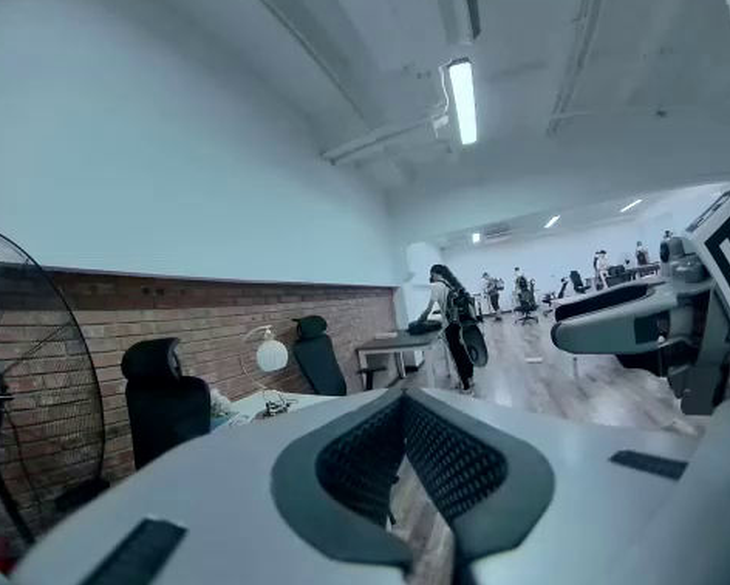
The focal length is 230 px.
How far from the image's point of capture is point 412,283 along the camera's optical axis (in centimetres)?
393.0

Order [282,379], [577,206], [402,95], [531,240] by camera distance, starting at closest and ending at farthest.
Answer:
[282,379] < [402,95] < [577,206] < [531,240]

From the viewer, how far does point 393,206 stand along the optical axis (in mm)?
3650

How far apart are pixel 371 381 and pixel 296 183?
5.697 feet

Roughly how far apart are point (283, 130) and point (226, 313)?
151.1 cm

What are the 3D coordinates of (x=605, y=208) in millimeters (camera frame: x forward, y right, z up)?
(3584, 5586, 1943)

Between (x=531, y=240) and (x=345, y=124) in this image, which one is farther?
(x=531, y=240)

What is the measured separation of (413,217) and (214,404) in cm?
340.7

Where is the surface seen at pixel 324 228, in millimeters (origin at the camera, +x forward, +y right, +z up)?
(2094, -381, 580)

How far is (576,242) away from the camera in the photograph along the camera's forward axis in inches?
166.96

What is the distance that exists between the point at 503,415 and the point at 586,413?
227.7 centimetres

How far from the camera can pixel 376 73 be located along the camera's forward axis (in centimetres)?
166.5

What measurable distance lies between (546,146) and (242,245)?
4077 millimetres

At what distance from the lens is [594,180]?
2204 mm

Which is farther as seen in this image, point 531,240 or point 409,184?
point 531,240

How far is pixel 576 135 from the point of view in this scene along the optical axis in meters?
2.225

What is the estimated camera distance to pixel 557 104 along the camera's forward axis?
180.6 cm

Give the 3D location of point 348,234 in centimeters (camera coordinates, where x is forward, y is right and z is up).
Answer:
(246.0, -18.0, 61.6)

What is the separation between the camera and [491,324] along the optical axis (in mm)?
5124

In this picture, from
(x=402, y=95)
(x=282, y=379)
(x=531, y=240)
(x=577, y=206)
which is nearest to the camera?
(x=282, y=379)

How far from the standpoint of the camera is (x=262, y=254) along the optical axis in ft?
4.786

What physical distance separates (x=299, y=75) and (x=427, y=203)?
2.517m

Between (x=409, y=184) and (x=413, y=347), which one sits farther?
(x=409, y=184)
